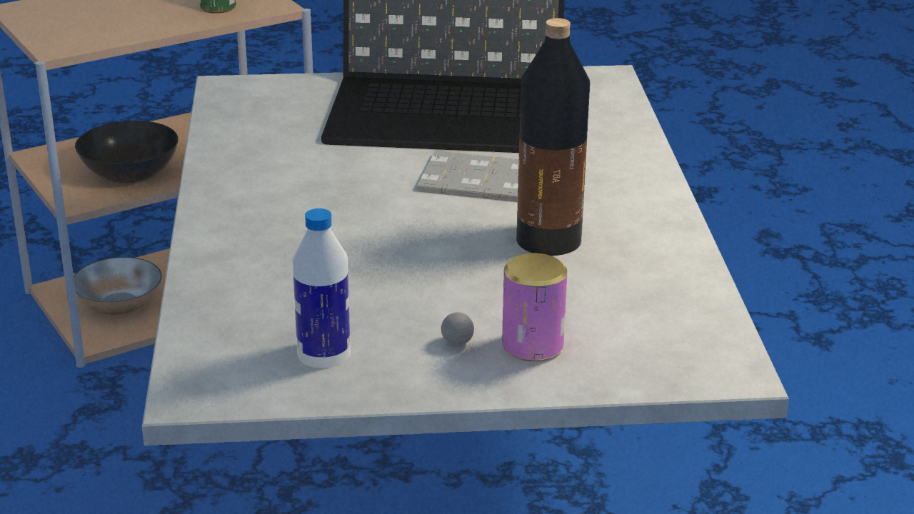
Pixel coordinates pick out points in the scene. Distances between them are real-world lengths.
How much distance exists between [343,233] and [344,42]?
20.91 inches

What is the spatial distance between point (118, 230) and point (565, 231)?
1.639 meters

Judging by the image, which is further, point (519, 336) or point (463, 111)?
point (463, 111)

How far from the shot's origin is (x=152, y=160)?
2862 mm

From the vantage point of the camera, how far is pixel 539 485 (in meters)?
2.644

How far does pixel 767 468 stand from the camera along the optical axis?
268.9 cm

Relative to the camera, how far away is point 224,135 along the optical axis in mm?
2370

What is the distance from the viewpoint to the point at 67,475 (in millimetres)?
2658

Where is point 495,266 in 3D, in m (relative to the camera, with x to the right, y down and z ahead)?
(0.050, 0.013, 2.027)

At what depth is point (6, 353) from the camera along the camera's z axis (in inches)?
117.51

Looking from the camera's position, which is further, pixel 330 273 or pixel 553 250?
pixel 553 250

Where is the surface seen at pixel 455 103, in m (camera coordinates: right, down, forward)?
(-0.002, -0.244, 2.450)

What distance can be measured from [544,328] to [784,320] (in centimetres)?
141.9

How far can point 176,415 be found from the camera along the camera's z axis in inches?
68.14

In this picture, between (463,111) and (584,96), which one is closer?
(584,96)

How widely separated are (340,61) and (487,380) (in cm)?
259.2

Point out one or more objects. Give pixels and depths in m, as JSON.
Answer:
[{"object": "ball", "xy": [457, 328], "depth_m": 1.836}, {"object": "laptop", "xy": [436, 73], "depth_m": 2.527}]

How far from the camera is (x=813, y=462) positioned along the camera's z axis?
2704 millimetres
